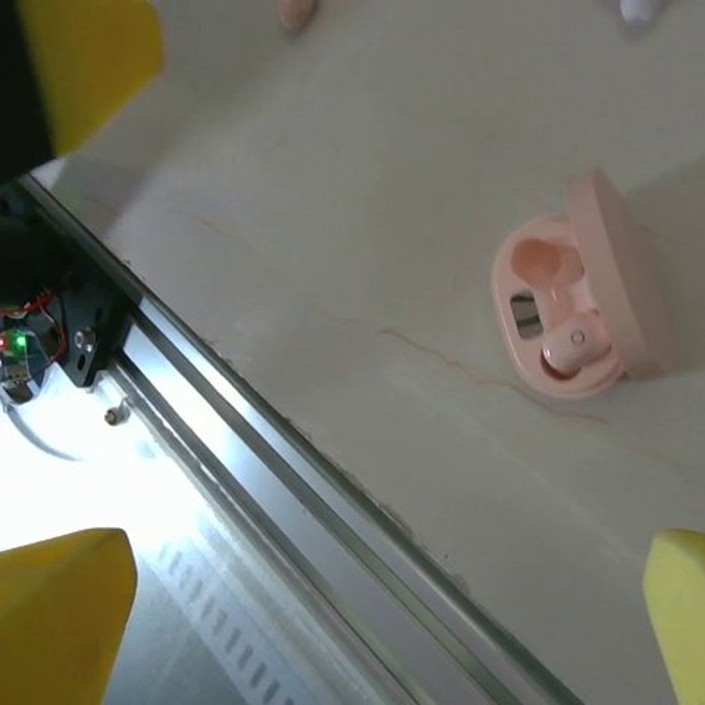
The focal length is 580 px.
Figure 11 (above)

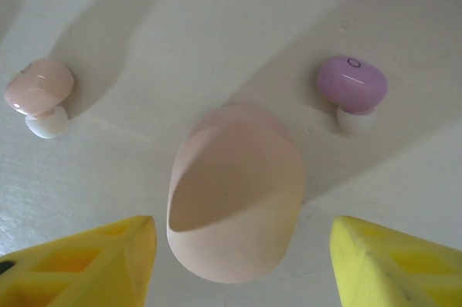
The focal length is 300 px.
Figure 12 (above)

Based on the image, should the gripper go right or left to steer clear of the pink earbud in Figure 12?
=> Right.
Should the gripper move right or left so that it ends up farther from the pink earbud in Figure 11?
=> Left.
